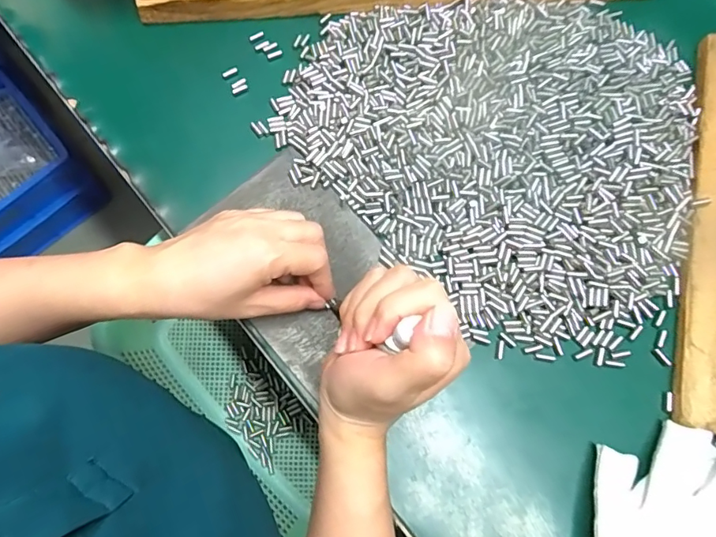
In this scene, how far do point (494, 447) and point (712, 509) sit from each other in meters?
0.130

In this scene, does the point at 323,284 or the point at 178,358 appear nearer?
the point at 323,284

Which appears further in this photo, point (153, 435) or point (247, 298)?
point (247, 298)

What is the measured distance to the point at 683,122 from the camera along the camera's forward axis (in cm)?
38.8

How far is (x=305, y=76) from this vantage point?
1.309 feet

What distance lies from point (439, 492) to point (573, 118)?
0.951ft

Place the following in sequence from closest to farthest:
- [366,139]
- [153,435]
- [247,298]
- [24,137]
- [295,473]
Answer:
[153,435], [247,298], [366,139], [295,473], [24,137]

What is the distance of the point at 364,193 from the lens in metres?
0.368

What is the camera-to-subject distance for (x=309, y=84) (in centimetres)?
39.7

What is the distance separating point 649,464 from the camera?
318 millimetres

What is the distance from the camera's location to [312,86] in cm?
39.5

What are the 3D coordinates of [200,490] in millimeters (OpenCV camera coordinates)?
(-75, 105, 225)

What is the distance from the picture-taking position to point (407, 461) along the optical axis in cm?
32.1

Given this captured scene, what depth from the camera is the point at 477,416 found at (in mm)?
332

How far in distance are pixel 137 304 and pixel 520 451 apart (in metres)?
0.262

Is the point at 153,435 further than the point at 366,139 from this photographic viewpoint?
No

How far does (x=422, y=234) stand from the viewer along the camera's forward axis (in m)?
0.360

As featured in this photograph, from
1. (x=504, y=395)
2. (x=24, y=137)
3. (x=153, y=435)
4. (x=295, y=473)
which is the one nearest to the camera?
(x=153, y=435)

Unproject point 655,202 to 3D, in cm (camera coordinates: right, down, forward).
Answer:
(21.5, -4.8, 36.5)

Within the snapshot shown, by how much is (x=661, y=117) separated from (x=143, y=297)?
395mm

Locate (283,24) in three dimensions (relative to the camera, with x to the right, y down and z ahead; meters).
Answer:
(-0.066, -0.214, 0.422)

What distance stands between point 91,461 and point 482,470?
233mm

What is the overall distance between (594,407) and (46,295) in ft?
1.177
